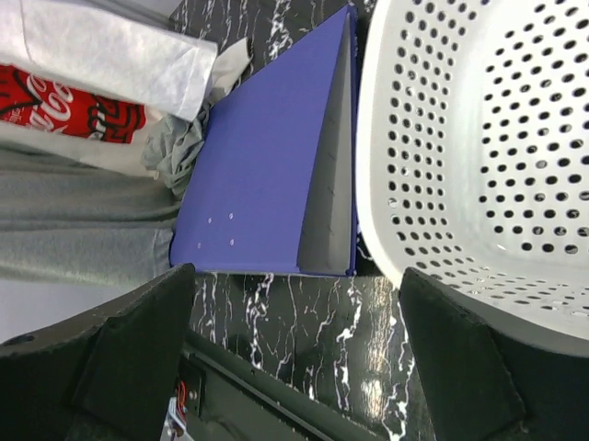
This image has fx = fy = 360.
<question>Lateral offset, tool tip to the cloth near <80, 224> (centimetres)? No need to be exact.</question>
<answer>29 centimetres to the left</answer>
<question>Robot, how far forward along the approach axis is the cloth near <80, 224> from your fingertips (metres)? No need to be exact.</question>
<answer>0.23 metres</answer>
